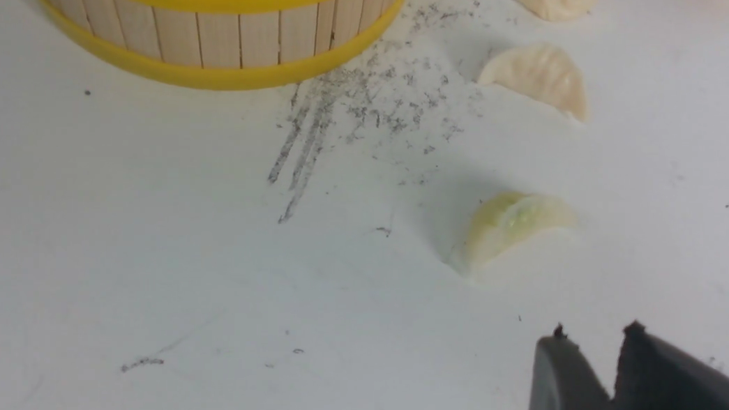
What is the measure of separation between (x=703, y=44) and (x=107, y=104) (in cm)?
33.6

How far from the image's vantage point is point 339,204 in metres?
0.303

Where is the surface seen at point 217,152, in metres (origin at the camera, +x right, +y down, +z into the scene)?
(-0.072, -0.026, 0.309)

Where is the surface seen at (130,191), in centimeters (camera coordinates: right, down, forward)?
(-10.9, -0.6, 29.4)

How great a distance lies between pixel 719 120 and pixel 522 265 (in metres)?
0.152

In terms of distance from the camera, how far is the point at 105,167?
29.8 centimetres

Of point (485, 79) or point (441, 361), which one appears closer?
point (441, 361)

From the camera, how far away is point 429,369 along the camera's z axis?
26.9cm

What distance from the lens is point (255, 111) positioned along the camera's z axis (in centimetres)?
32.3

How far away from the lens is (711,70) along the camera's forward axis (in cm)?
37.3

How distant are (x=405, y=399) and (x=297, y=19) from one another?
176mm

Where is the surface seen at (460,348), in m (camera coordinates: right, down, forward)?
(0.042, 0.063, 0.275)

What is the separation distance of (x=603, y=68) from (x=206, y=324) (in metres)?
0.257

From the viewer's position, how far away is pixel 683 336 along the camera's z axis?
289mm

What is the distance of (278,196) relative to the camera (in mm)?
302

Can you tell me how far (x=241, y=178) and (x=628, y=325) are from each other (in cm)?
19.1

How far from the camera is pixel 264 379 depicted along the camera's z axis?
0.850 feet

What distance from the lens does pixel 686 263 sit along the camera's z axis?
30.8 centimetres

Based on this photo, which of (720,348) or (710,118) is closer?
(720,348)

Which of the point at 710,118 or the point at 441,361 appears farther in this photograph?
the point at 710,118

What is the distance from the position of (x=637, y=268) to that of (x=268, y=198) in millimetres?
178
